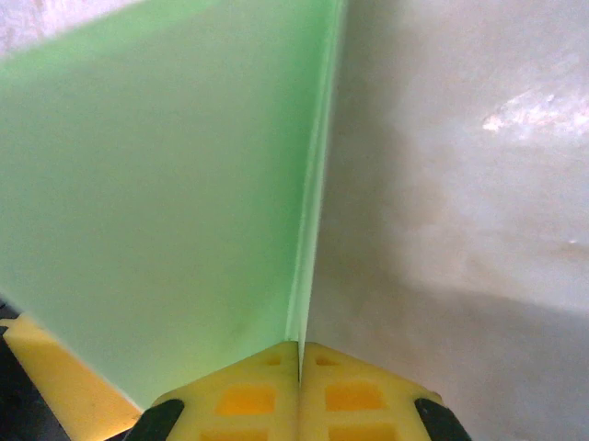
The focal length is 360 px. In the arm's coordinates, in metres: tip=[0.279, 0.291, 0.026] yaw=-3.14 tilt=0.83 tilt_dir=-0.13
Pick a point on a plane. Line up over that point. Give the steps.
Plane: pixel (156, 202)
Going straight down, the gripper lands at: (337, 334)
Offset right in the picture: about -0.031 m
Offset up in the picture: about 0.039 m
Picture right, in the arm's axes = (cos(yaw), sin(yaw)) = (cos(-3.14), sin(-3.14)) = (-1.000, -0.002)
Picture up, in the arm's axes = (-sin(yaw), cos(yaw)) = (0.002, -1.000)
Move = offset right * picture right + offset up * picture up = -0.031 * (-1.000, -0.002) + 0.039 * (0.002, -1.000) = (0.031, -0.039) m
New position = tip + move = (0.279, 0.291) + (0.031, -0.039) = (0.310, 0.252) m
Length of the move = sqrt(0.031^2 + (-0.039)^2) = 0.050 m
Lined up before moving (within 0.02 m)? 0.050 >= 0.02, so no
